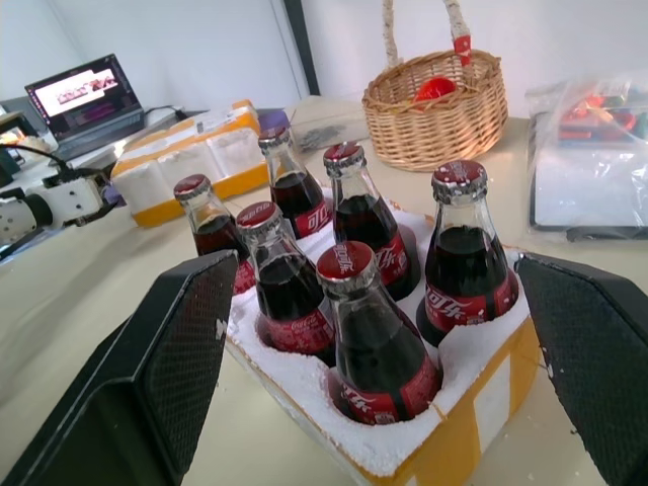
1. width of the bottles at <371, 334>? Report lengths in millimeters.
It measures about 36 mm.
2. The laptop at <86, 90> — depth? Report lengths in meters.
Maybe 1.481 m.
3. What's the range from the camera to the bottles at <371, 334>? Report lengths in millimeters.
175 mm, roughly.
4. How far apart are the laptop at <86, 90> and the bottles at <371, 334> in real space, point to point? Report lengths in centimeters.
Approximately 169.4 cm.
